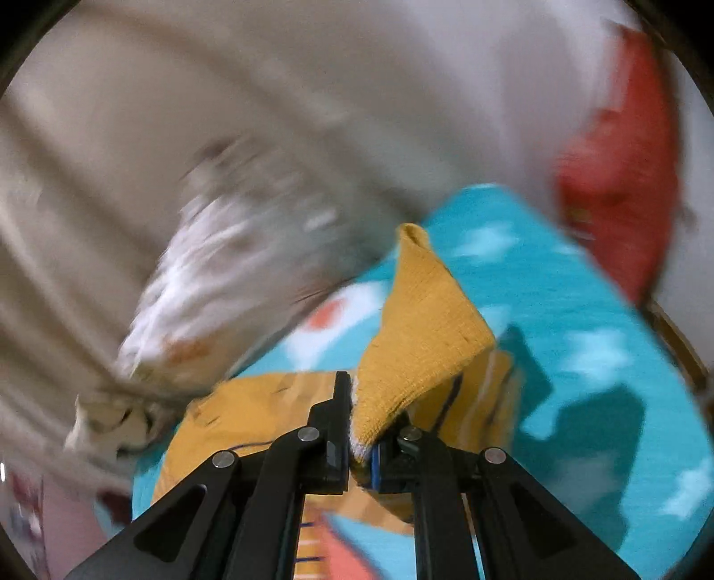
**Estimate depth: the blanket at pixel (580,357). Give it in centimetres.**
16 centimetres

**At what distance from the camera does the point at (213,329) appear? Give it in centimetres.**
35 centimetres

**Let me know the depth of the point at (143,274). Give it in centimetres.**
32 centimetres

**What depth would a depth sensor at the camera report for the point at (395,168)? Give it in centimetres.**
30 centimetres

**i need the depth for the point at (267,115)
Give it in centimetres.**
24 centimetres

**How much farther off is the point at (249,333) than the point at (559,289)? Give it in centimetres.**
18 centimetres

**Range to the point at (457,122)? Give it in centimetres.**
29 centimetres

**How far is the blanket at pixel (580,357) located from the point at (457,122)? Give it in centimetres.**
32 centimetres

